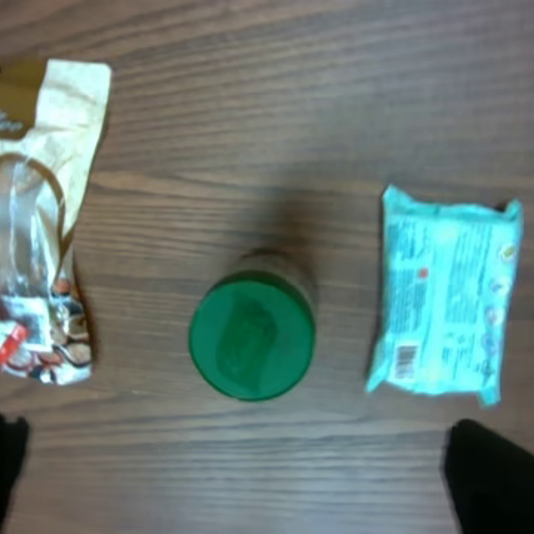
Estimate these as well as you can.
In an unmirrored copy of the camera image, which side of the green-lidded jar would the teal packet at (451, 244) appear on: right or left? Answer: right
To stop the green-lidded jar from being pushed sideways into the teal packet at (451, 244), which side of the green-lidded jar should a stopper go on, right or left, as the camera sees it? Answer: right
